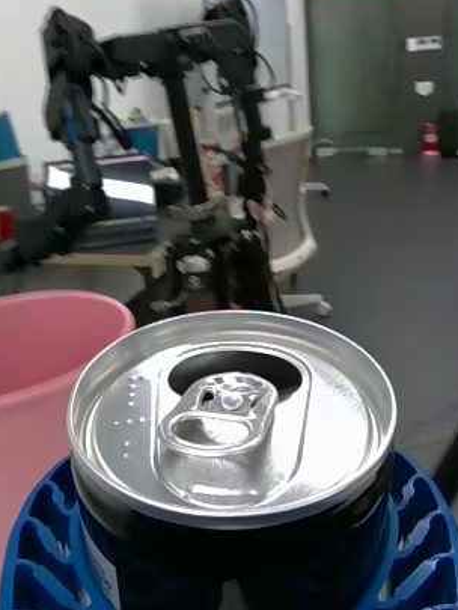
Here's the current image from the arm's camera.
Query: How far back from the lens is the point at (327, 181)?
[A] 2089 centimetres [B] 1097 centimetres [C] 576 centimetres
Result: C
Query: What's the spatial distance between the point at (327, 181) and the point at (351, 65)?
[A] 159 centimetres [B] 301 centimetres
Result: A
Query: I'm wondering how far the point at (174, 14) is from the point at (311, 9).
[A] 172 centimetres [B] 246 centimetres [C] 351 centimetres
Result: C
